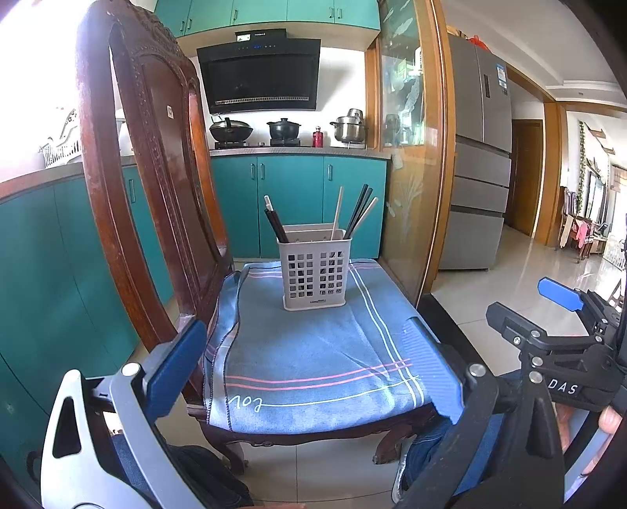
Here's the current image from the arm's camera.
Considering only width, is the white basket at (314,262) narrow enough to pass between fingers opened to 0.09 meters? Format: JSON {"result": false}
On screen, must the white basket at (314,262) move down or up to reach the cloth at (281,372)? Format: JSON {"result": "down"}
